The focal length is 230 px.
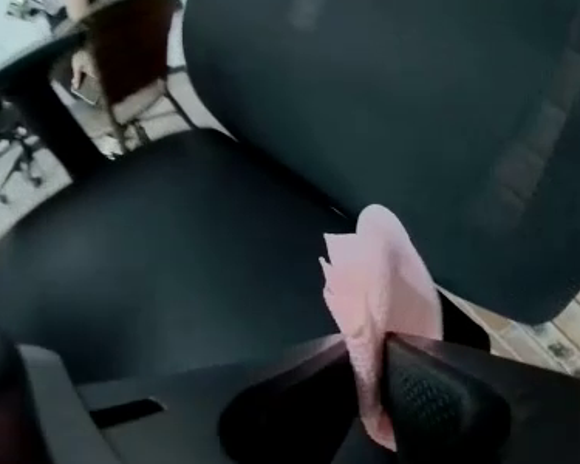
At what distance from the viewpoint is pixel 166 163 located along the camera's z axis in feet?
1.001

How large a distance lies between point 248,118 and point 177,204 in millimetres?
121

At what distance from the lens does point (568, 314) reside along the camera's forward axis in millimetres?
155

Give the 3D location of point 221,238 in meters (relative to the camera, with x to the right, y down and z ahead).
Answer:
(-0.065, 0.007, 0.232)

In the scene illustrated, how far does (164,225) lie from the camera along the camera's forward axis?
25.3 centimetres

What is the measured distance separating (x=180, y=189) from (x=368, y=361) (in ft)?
0.866

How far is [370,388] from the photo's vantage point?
96 millimetres

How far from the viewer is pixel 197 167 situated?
11.40 inches

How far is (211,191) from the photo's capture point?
0.266 m

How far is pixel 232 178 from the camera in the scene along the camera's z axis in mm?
271

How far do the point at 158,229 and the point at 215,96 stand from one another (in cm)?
16.6

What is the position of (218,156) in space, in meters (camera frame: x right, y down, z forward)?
(-0.093, -0.092, 0.297)

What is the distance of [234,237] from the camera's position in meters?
0.231

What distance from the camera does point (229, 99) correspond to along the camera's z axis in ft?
0.804

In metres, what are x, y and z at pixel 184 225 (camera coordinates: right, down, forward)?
(-0.109, -0.006, 0.247)
